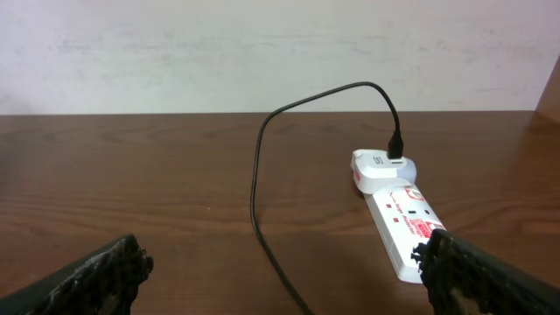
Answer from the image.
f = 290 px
forward fingertip travel left to the white adapter (mm): 169
lateral correction for the white adapter (mm): right 134
